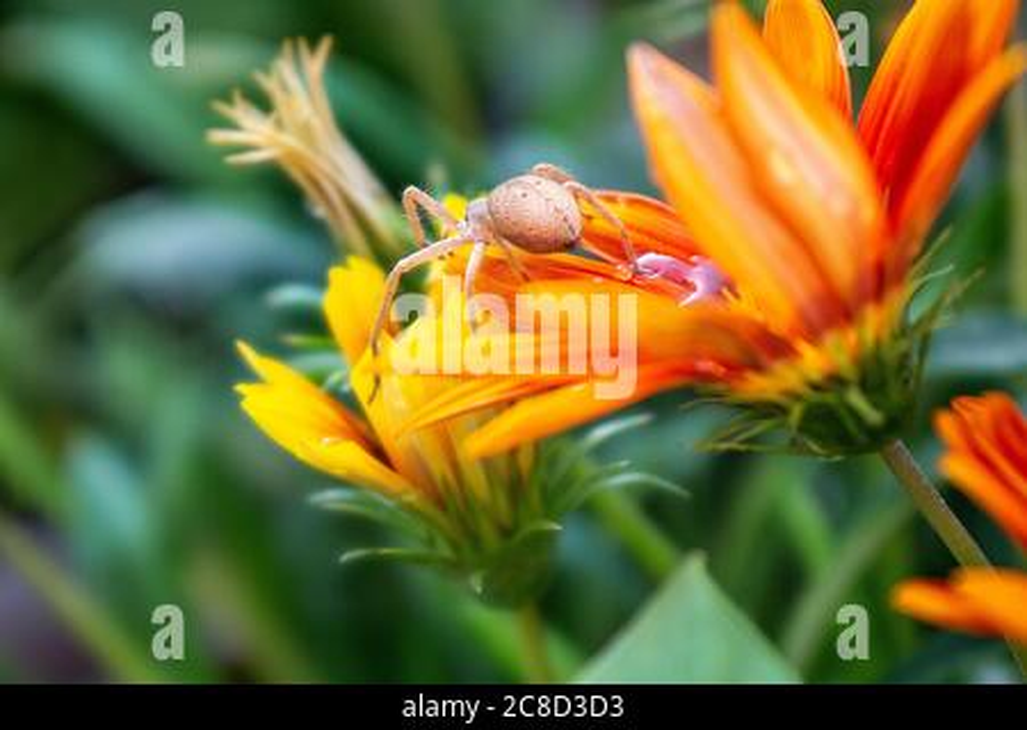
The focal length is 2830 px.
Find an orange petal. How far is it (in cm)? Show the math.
Location: (722, 192)
Endpoints: (631, 51), (811, 331)
Size in pixels = sqrt((811 - 631)^2 + (331 - 51)^2) = 333 px
True size: about 2.1 cm
Distance = focal length * true size / size in pixels = 2830 * 2.1 / 333 = 17.8 cm
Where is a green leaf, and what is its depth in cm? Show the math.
Location: (690, 639)
Endpoints: (589, 662), (765, 639)
Size in pixels = sqrt((765 - 589)^2 + (662 - 639)^2) = 177 px
True size: about 1.3 cm
Distance = focal length * true size / size in pixels = 2830 * 1.3 / 177 = 20.8 cm
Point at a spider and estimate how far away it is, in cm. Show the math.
Location: (500, 226)
Endpoints: (389, 274), (596, 197)
Size in pixels = sqrt((596 - 389)^2 + (274 - 197)^2) = 221 px
True size: about 1.5 cm
Distance = focal length * true size / size in pixels = 2830 * 1.5 / 221 = 19.2 cm
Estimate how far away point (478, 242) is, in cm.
20.0
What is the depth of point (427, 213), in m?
0.221
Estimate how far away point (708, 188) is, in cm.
17.5
